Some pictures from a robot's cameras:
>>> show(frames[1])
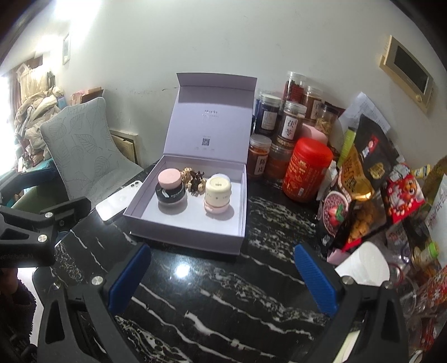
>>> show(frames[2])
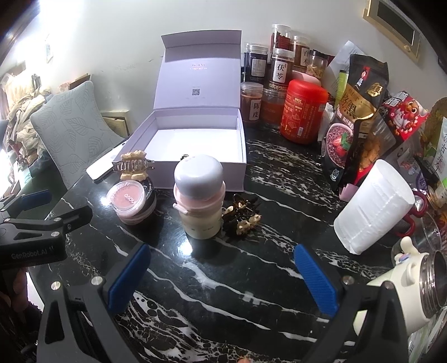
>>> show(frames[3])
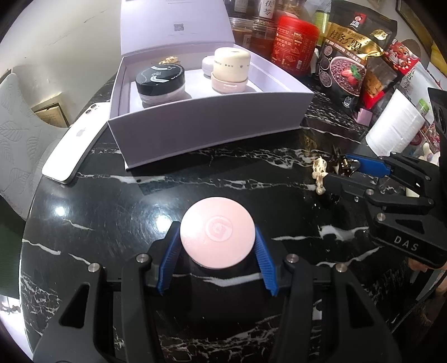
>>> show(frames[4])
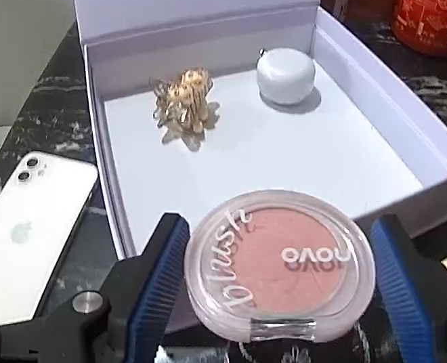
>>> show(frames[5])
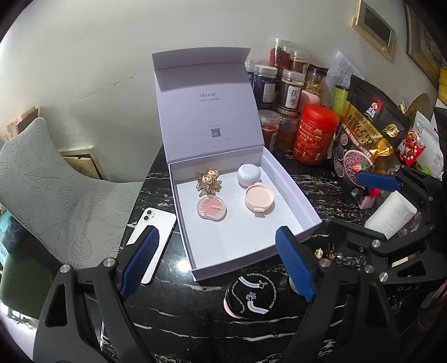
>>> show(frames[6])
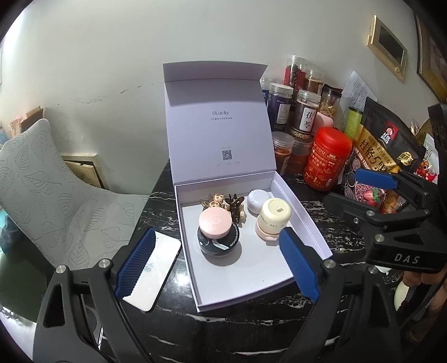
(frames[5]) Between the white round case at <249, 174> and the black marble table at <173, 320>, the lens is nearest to the black marble table.
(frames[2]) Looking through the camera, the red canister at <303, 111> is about 32.5cm away.
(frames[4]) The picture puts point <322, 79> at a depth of 37.5cm.
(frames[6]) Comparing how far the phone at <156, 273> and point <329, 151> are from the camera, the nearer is the phone at <156, 273>.
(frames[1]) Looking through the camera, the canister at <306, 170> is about 36.6cm away.
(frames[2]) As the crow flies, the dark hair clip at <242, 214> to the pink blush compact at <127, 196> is 14.7cm.
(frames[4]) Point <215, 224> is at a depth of 12.4cm.
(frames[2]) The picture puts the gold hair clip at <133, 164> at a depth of 20.9cm.
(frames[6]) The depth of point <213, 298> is 21.5cm.
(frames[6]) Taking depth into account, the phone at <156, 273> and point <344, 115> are 63.5cm apart.
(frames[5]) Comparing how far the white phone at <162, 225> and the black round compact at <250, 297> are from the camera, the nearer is the black round compact.
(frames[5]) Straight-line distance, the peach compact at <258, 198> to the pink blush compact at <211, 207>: 9.1cm.
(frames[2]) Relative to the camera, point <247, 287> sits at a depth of 18.1cm.
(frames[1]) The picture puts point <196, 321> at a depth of 20.8cm.
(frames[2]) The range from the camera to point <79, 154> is 63.7cm.
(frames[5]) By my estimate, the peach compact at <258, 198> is 32.4cm from the camera.
